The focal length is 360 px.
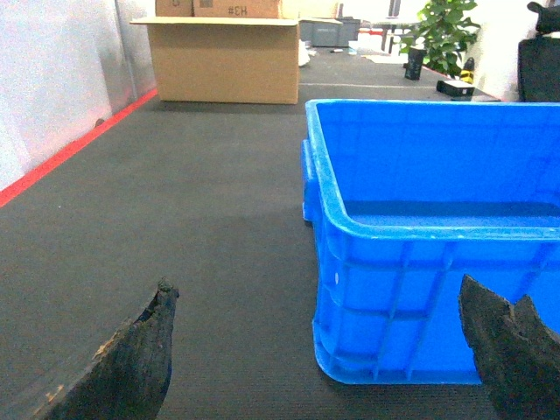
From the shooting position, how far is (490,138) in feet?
1.658

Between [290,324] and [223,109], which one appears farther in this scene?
[223,109]

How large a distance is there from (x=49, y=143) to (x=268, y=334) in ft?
2.278

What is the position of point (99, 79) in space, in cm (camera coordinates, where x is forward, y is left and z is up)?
(93.9, 50.2, 37.0)

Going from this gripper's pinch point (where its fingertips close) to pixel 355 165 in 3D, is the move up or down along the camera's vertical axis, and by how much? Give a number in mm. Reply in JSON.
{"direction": "up", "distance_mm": 100}

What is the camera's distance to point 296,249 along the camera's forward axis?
47.2cm

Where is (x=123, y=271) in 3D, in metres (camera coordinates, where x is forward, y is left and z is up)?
(0.430, 0.200, -0.066)

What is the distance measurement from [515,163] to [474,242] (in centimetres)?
38.6

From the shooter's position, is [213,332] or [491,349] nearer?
[491,349]

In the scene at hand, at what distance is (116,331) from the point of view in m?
0.082

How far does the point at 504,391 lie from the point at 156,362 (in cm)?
8.5

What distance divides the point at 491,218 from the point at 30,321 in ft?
1.994

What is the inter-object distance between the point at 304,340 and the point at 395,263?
0.501ft

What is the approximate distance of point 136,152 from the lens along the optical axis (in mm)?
769

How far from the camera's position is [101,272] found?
0.428 m

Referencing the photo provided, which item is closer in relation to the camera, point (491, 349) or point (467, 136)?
point (491, 349)

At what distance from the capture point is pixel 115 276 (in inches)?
16.69

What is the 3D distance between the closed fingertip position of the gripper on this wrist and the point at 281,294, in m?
0.307

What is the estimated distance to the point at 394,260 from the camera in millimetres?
235

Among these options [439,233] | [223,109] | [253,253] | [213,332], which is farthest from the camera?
[223,109]

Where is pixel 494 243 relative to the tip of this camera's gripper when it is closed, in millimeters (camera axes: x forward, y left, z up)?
(125, -124, 6)

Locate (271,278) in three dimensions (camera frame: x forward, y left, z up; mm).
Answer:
(423, 19, -73)

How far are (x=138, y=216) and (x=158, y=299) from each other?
19.38 inches

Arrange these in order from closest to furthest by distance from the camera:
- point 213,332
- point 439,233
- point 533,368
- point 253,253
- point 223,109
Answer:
point 533,368 → point 439,233 → point 213,332 → point 253,253 → point 223,109

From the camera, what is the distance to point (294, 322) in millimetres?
366

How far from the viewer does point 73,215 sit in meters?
0.543

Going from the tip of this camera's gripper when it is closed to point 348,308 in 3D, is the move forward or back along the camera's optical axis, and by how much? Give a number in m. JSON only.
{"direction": "forward", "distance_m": 0.165}
